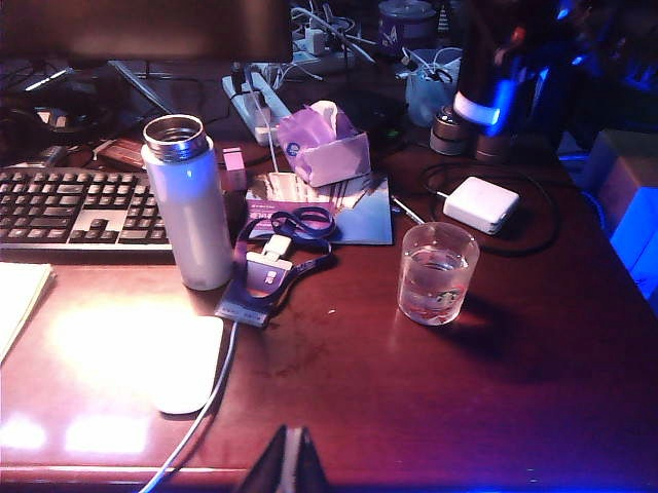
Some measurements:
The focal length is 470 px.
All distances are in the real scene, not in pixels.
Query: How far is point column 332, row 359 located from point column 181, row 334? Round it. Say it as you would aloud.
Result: Seventeen centimetres.
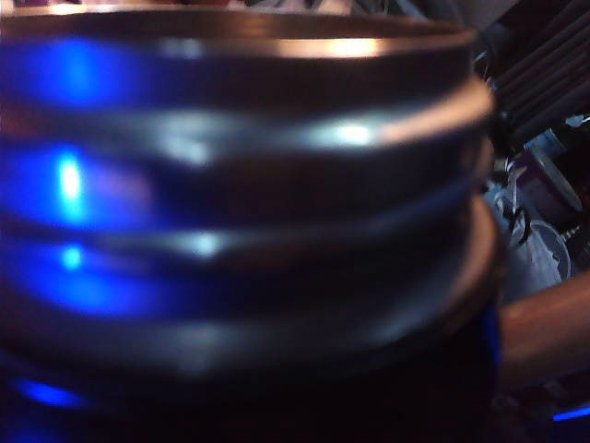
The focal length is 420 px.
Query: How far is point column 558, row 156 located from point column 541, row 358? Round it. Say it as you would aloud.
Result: Eighty-five centimetres.
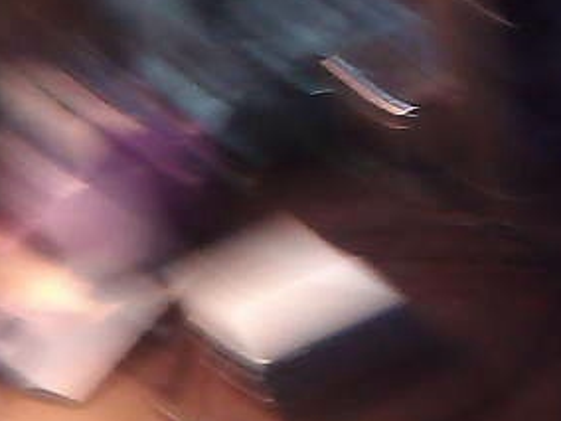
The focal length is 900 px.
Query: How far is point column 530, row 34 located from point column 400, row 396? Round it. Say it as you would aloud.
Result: Nineteen centimetres.
